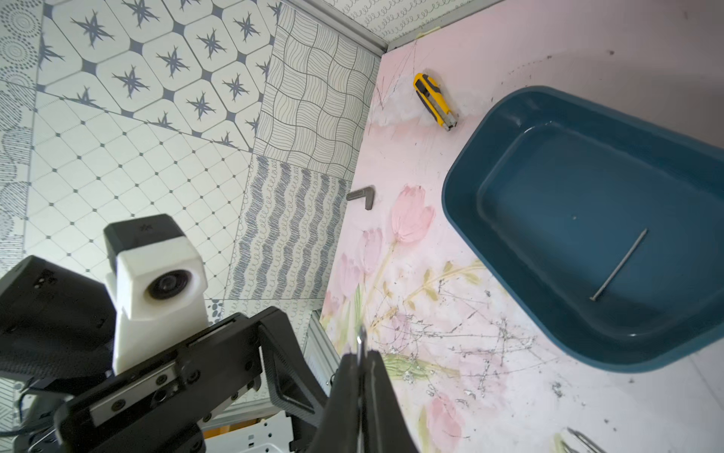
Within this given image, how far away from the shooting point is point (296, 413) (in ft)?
0.593

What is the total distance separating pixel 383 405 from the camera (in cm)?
6.8

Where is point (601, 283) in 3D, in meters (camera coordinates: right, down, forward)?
(0.235, 0.056, 0.244)

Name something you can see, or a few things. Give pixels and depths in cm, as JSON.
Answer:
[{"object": "yellow knife", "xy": [434, 102], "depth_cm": 44.6}, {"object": "bent grey bar", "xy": [370, 196], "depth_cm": 59.1}, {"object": "loose nail", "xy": [619, 265], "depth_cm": 23.5}]

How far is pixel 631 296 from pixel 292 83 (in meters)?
0.661

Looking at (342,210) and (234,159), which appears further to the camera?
(342,210)

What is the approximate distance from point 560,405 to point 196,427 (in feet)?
1.096

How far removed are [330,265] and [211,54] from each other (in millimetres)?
560

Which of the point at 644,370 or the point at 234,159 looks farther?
the point at 234,159

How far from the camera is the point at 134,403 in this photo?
0.478 feet

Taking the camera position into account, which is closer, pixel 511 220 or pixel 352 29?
pixel 511 220

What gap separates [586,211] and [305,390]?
0.308 metres

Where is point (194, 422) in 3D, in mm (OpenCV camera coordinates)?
(-109, 124, 167)

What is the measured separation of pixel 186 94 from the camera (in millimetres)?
511

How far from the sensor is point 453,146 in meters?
0.419

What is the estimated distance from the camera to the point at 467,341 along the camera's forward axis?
0.355 m

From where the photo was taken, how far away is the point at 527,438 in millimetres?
283

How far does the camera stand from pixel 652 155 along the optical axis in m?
0.218
